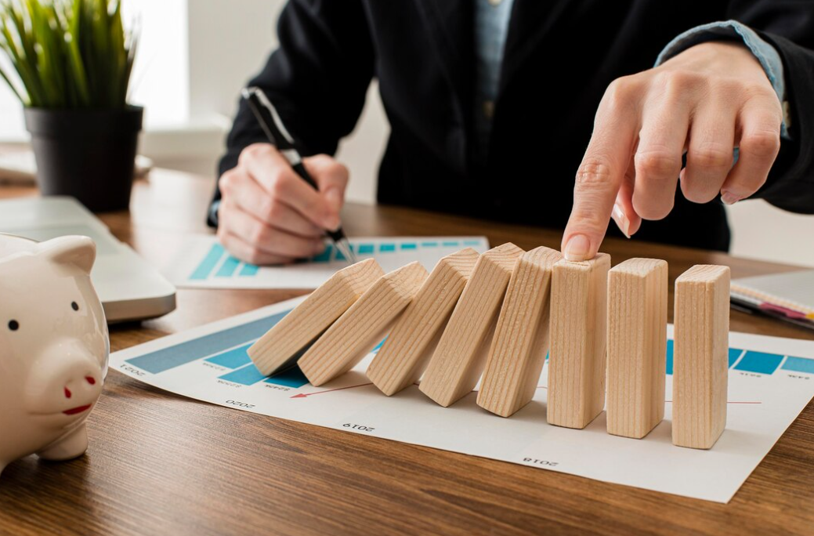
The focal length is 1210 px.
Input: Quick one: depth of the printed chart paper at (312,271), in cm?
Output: It's 77.2 centimetres away.
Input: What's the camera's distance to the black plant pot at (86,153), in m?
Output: I'd estimate 0.929 metres.
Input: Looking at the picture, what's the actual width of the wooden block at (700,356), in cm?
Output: 2.4 centimetres
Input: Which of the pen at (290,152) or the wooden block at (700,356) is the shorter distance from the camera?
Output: The wooden block.
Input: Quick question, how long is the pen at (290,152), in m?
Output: It comes to about 0.150 metres.
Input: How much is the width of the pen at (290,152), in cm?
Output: Around 1.1 centimetres, I'd say.
